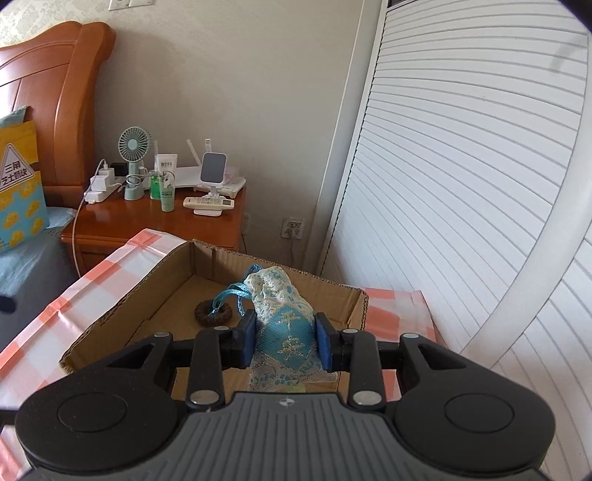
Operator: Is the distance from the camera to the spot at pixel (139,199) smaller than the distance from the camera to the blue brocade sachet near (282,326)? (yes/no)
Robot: No.
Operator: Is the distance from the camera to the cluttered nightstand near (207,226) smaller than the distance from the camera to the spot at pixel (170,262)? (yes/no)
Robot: No.
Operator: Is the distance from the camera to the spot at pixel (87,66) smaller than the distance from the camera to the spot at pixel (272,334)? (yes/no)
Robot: No.
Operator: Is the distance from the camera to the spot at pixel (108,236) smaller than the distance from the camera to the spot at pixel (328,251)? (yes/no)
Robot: Yes.
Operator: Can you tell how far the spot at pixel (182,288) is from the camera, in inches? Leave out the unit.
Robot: 15
